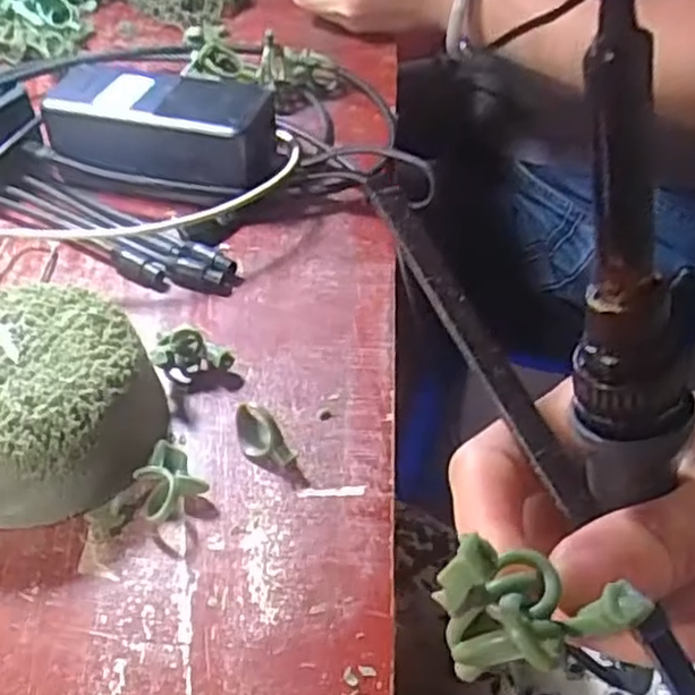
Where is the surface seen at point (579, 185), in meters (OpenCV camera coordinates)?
(0.189, -0.126, 0.701)

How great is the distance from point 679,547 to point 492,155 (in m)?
0.626

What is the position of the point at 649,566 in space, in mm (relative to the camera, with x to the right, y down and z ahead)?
(60, 46, 154)

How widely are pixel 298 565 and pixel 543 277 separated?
0.494 m

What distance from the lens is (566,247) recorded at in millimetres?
711

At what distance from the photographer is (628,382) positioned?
0.486 ft

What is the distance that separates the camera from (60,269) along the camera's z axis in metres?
0.414

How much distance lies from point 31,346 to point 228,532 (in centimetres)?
11.4

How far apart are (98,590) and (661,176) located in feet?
1.929

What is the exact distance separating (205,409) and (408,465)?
23.5cm

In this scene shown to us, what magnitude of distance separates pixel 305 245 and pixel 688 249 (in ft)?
1.333

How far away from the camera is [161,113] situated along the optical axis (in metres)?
0.440

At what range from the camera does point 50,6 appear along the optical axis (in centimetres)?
58.7

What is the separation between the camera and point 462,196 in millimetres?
752

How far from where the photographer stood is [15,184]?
1.486 feet

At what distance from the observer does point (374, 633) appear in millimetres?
259

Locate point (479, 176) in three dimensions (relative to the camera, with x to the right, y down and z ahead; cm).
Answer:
(11.3, -14.7, 74.9)

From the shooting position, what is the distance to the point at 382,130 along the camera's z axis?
52.5cm
